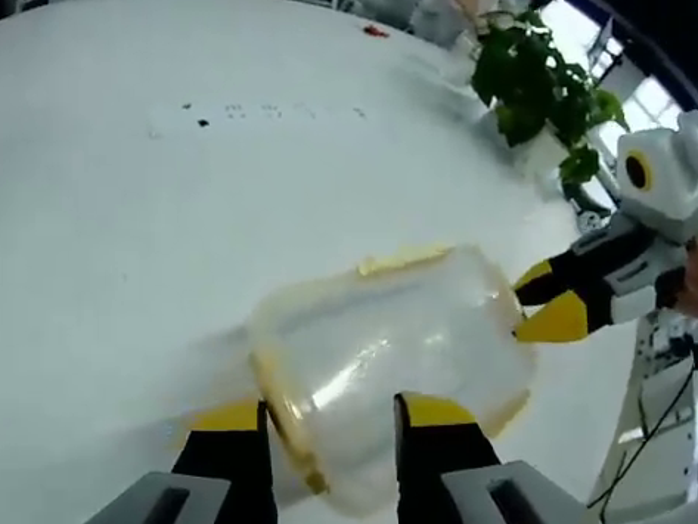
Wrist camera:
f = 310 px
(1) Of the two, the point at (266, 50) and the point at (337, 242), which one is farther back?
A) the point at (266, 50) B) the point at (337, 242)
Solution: A) the point at (266, 50)
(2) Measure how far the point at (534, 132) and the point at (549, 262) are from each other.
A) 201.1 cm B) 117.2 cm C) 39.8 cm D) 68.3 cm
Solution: C) 39.8 cm
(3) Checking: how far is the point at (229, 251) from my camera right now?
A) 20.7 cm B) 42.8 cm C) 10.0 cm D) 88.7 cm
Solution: A) 20.7 cm
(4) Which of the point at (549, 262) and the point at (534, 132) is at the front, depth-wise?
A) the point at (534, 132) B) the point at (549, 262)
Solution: B) the point at (549, 262)
